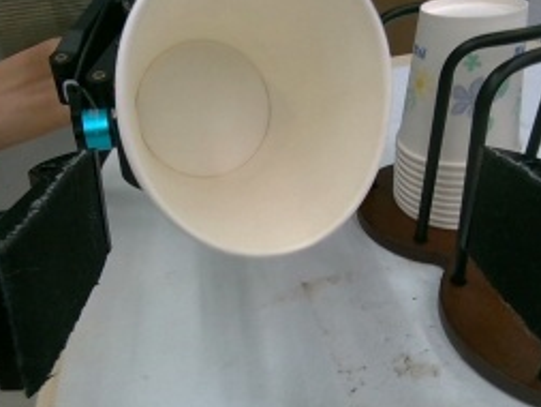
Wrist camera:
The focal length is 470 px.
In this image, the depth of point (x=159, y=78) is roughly 158 millimeters.
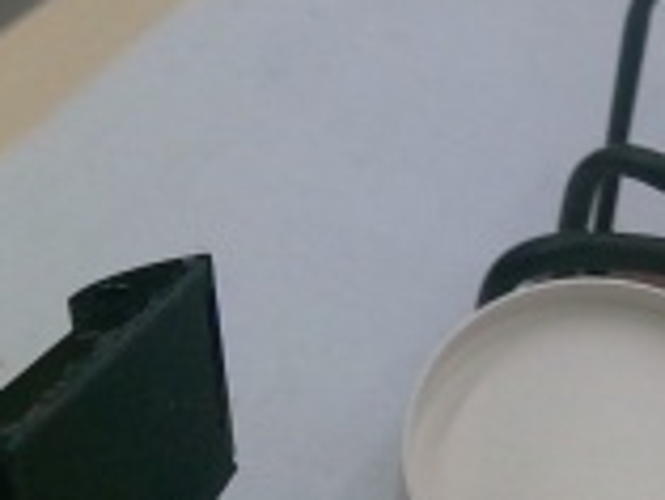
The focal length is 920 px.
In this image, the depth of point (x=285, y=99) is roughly 377 millimeters.
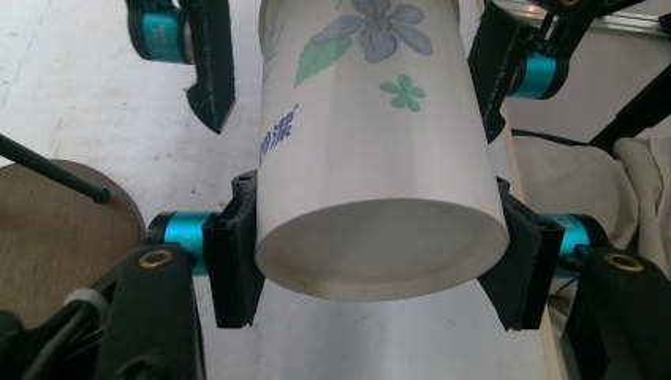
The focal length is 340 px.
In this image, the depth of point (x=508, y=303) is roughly 77 millimeters.
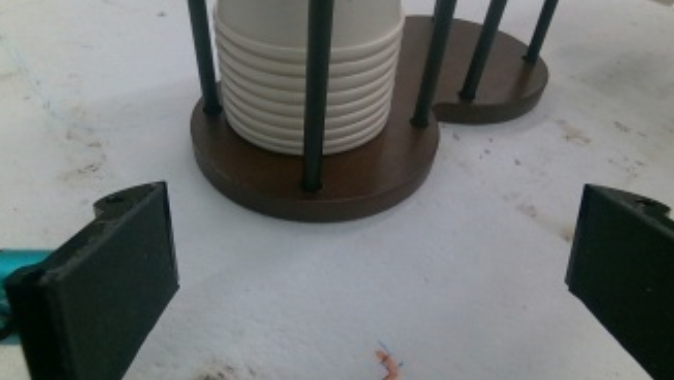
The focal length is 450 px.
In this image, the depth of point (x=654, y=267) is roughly 78 millimeters.
